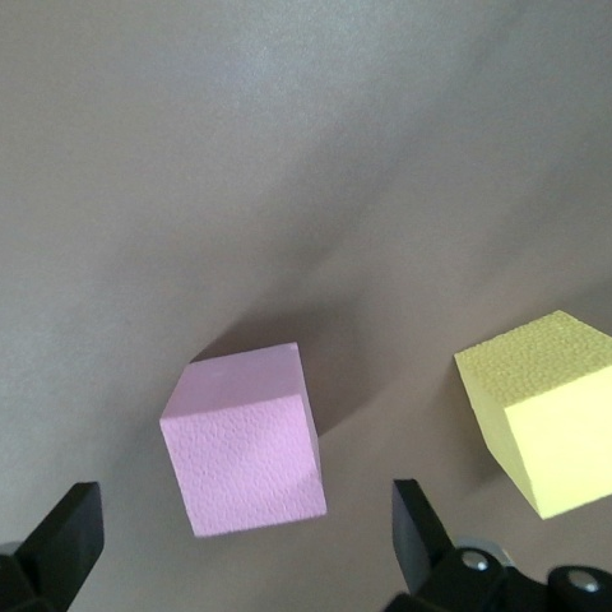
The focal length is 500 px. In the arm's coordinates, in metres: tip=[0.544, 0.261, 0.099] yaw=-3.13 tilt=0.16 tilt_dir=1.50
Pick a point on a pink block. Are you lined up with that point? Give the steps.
Pink block: pixel (244, 440)
Spot straight below the gripper: (254, 430)
Gap right in the picture ~ -0.004 m
Gap up in the picture ~ -0.005 m
Picture right, in the arm's axes = (cos(yaw), sin(yaw)) = (cos(-3.13), sin(-3.13)) = (-1.000, -0.012)
Picture up, in the arm's axes = (-sin(yaw), cos(yaw)) = (0.012, -1.000)
Move = gap right * picture right + gap up * picture up = -0.004 * (-1.000, -0.012) + (-0.005) * (0.012, -1.000) = (0.004, 0.005) m
Goal = tip + move = (0.544, 0.261) + (0.004, 0.005) = (0.548, 0.266) m
Length of the move = sqrt(0.004**2 + 0.005**2) = 0.006 m
Lined up (within 0.02 m)? 0.006 < 0.02, so yes
